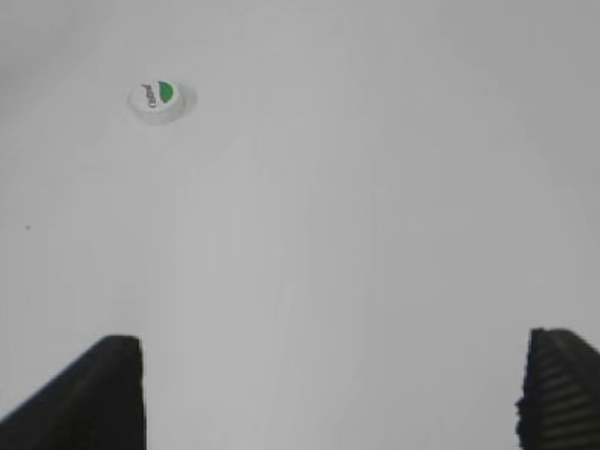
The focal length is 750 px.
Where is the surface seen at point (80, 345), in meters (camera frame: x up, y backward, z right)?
(-0.060, -0.383, -0.110)

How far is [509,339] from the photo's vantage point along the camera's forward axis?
37.9cm

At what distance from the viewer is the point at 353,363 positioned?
37.3 cm

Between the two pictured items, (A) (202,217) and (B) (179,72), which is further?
(B) (179,72)

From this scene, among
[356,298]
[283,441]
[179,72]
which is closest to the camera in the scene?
[283,441]

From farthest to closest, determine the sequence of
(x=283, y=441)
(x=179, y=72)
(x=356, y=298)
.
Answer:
(x=179, y=72), (x=356, y=298), (x=283, y=441)

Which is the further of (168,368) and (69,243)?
(69,243)

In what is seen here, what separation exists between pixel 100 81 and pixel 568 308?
1.058ft

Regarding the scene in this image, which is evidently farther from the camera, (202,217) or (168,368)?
(202,217)

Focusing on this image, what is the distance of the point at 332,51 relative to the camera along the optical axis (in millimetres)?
511

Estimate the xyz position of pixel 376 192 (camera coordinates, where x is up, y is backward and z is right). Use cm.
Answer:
(1.9, -43.8, 4.5)

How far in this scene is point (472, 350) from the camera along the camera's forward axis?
376 mm

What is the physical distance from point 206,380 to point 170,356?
0.023m

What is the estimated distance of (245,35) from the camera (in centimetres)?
52.2

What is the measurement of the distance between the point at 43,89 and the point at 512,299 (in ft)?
1.051

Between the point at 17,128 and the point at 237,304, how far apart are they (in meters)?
0.189

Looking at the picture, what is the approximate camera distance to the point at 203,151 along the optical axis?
459mm

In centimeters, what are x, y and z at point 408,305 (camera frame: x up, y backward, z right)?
(-4.3, -39.2, 5.7)

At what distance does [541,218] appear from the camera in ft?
1.391

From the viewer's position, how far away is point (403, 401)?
0.360 metres

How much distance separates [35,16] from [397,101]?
25.9 cm

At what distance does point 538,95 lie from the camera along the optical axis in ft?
1.586

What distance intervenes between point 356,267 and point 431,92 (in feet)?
0.483
